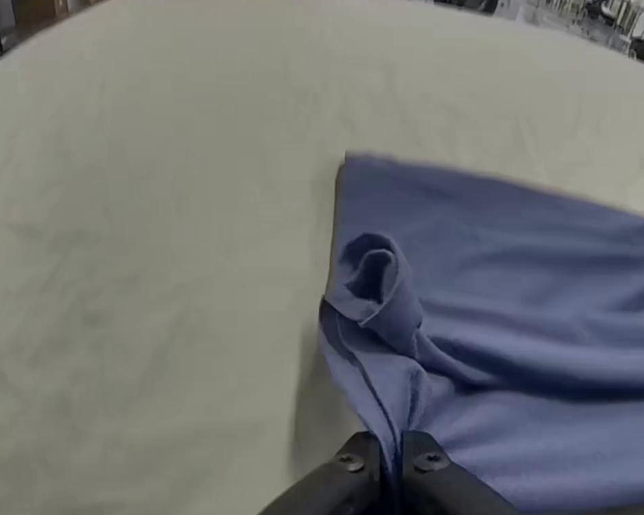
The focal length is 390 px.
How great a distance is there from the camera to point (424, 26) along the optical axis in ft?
2.028

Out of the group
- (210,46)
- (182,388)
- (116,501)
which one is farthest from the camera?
(210,46)

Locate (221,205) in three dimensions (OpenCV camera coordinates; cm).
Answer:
(-6.9, -3.5, 25.6)

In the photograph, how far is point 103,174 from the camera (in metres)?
0.278

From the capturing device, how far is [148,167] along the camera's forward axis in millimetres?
285

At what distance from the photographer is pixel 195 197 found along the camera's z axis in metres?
0.261

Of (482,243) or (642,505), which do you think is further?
(482,243)

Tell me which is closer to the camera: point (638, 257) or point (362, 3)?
point (638, 257)

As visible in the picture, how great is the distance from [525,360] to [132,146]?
0.329 metres

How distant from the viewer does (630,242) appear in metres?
0.230

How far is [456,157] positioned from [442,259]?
17.3cm

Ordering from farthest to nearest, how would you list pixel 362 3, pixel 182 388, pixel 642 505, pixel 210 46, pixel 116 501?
pixel 362 3 > pixel 210 46 > pixel 182 388 > pixel 116 501 > pixel 642 505

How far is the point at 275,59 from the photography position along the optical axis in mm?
446

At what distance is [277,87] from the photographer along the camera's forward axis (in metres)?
0.386

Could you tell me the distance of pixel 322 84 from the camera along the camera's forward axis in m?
0.397

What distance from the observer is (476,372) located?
5.13 inches

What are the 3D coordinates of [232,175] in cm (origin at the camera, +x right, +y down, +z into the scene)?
(-6.7, -6.0, 27.8)

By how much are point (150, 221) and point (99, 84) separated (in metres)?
0.297

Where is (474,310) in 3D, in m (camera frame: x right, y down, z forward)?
(0.071, 0.025, 0.168)

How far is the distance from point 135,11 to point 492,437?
95.4 centimetres

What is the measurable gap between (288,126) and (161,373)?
23.6cm

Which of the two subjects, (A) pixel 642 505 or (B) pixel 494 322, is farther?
(B) pixel 494 322

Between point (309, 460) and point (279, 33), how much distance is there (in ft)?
1.874
